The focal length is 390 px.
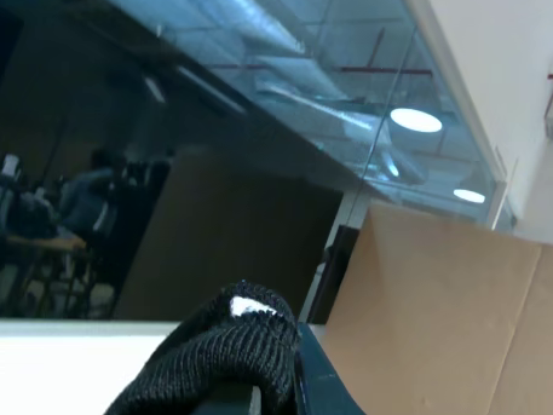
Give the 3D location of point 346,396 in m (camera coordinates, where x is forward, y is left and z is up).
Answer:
(0.062, -0.011, -0.030)

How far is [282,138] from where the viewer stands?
2.246ft

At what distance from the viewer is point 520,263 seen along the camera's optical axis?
2.535ft

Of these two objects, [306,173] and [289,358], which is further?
[306,173]

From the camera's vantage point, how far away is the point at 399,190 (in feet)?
3.329

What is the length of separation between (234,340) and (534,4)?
130.0cm

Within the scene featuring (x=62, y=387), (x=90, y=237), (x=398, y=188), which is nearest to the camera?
(x=90, y=237)

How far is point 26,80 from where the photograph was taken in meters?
0.396

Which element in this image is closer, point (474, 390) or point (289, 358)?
point (289, 358)

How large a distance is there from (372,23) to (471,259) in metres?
0.526

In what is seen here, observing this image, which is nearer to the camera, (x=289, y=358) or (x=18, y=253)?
(x=289, y=358)

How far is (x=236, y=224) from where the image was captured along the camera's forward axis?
0.679 metres

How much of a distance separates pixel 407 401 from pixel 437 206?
59.2 centimetres

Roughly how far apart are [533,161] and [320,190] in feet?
4.540

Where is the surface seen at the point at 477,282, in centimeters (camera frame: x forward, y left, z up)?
(81.5, -41.9, -15.7)

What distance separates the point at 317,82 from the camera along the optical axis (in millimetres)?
677

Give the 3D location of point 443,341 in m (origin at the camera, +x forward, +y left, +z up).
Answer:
(0.837, -0.358, -0.288)

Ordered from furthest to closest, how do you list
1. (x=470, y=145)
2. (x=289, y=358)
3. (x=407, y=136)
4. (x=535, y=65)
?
(x=535, y=65) → (x=470, y=145) → (x=407, y=136) → (x=289, y=358)

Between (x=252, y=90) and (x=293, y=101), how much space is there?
0.294ft

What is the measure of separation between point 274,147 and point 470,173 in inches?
32.46

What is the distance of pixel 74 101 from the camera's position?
1.427ft

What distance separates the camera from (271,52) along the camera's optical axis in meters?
0.590

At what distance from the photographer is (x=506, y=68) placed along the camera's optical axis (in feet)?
3.274
